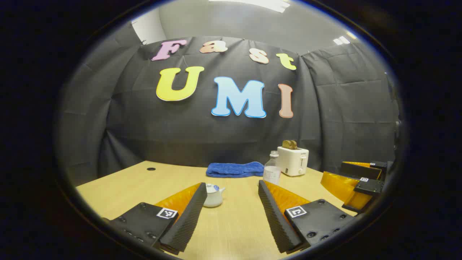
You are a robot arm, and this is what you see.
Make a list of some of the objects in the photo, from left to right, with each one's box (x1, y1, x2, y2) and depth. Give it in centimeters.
- yellow letter U: [156, 66, 204, 101]; 65.8 cm
- white teapot: [204, 183, 225, 207]; 30.1 cm
- blue towel: [206, 162, 264, 178]; 59.3 cm
- blue letter M: [212, 77, 266, 118]; 75.2 cm
- clear plastic bottle: [263, 151, 281, 185]; 36.0 cm
- white toaster: [276, 146, 309, 176]; 53.8 cm
- brown letter I: [278, 84, 293, 118]; 78.6 cm

